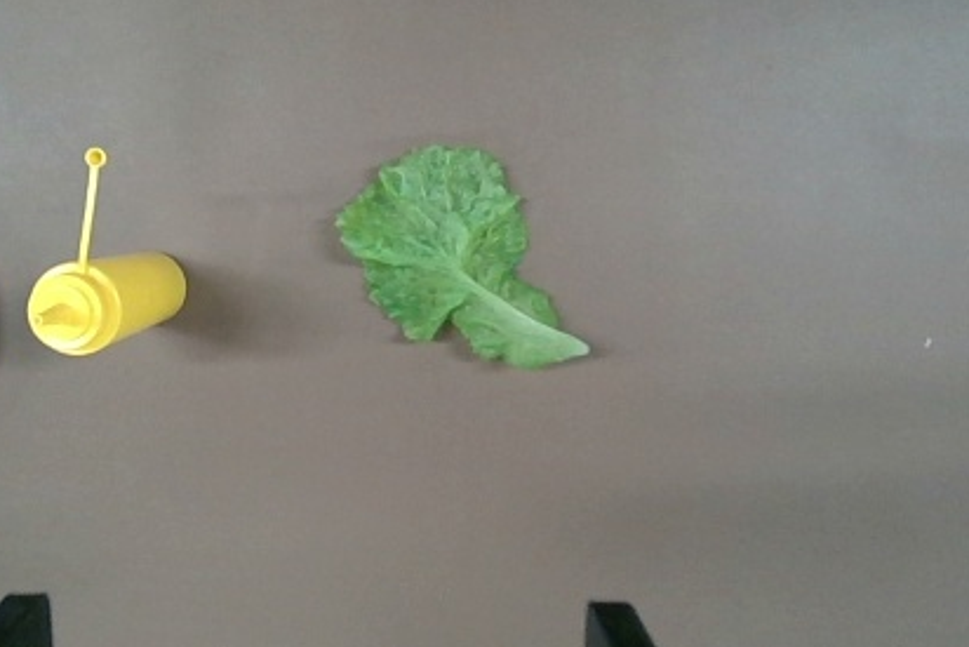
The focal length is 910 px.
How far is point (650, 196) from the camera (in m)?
0.587
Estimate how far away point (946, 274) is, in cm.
58.6
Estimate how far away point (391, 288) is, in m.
0.588
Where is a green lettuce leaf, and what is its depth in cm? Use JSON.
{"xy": [436, 229], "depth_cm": 57.5}
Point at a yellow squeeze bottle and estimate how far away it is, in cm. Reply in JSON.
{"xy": [85, 304], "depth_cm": 44.9}
